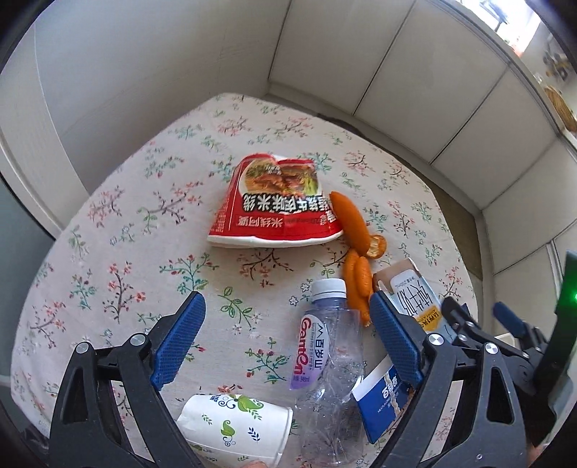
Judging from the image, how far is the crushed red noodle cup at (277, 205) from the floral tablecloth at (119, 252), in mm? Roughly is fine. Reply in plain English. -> The distance is about 170mm.
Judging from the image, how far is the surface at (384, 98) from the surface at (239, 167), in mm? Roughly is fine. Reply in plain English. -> The distance is about 770mm.
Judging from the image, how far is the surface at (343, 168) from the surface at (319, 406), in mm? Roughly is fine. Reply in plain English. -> The distance is about 291mm.
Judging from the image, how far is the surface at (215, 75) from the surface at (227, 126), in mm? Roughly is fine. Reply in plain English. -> The distance is about 360mm.
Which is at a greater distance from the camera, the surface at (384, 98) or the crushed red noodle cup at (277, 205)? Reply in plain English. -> Probably the surface at (384, 98).
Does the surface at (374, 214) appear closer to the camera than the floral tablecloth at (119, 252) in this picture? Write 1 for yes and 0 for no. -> 0
